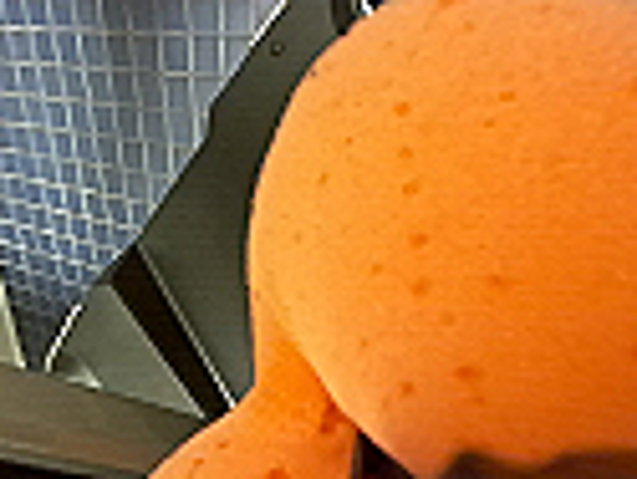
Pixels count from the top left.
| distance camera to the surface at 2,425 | 8.2 in |
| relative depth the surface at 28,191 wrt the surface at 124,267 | 16.8 in |
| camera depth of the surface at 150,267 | 18.0 in |
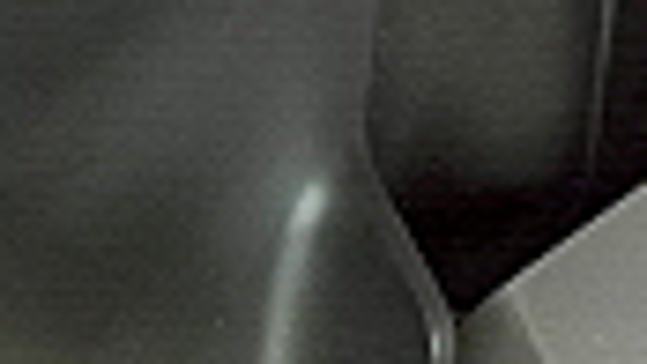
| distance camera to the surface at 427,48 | 11.1 in |
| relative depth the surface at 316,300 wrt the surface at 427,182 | -3.4 in |
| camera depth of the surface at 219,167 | 7.4 in |
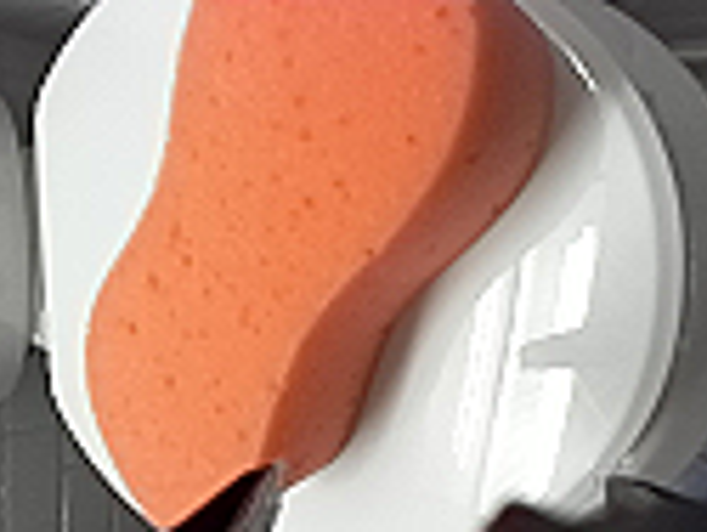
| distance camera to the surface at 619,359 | 5.7 in |
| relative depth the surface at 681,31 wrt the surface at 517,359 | 9.6 in |
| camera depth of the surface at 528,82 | 5.5 in |
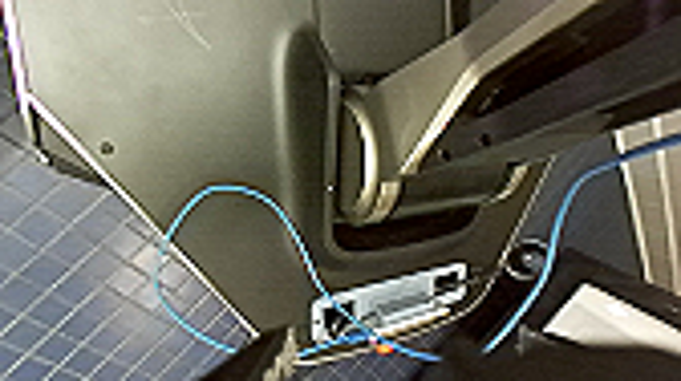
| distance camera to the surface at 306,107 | 12.6 in |
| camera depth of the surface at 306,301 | 15.1 in |
